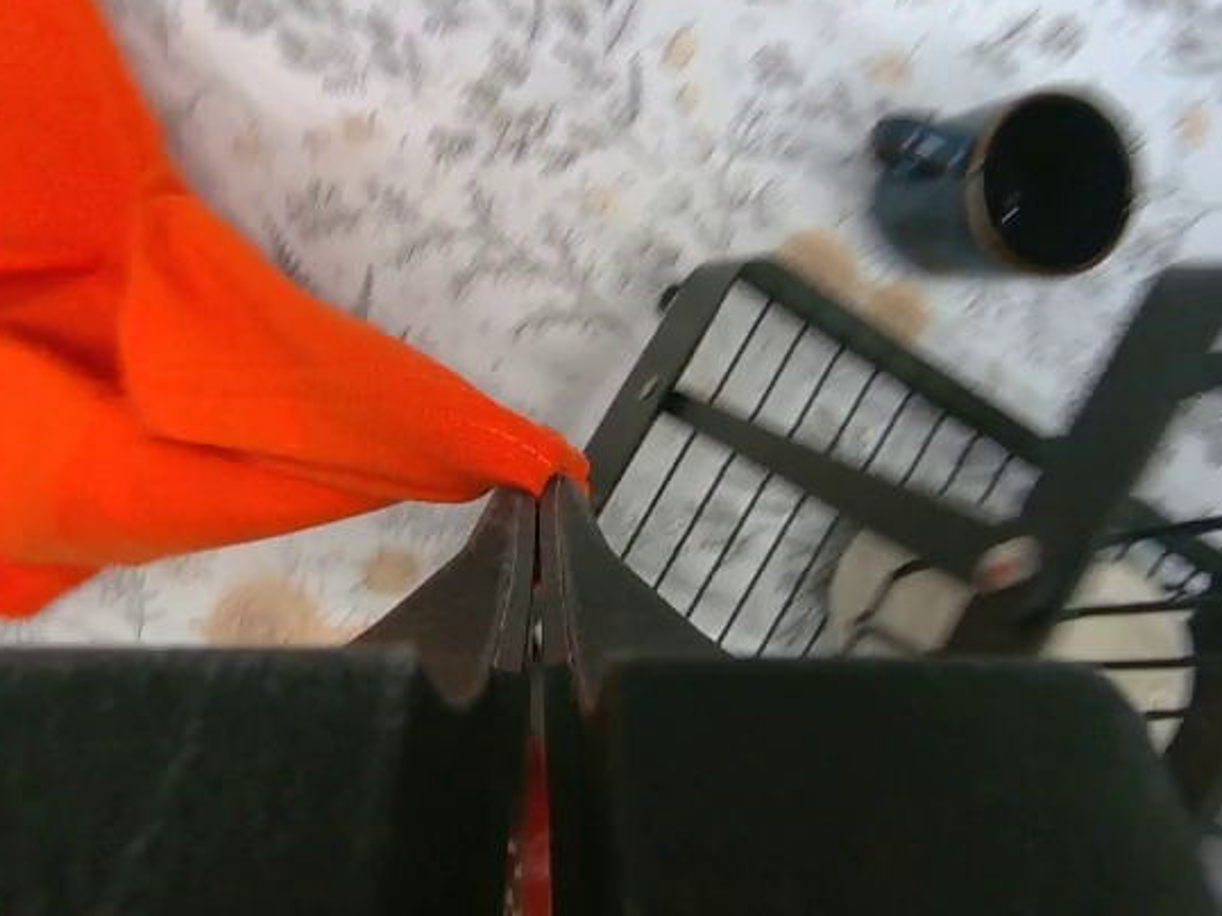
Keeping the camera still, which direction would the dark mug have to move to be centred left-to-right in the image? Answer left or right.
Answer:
Left.
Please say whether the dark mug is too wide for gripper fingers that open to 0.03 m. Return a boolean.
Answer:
True
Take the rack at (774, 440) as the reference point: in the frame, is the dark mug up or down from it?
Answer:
Up.
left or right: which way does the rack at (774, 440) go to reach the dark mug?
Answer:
Right.
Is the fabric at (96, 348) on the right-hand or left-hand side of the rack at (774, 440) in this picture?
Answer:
Left.
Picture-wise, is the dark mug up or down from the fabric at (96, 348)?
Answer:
Up.
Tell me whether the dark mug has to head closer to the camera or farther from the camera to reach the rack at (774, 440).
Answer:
Closer.
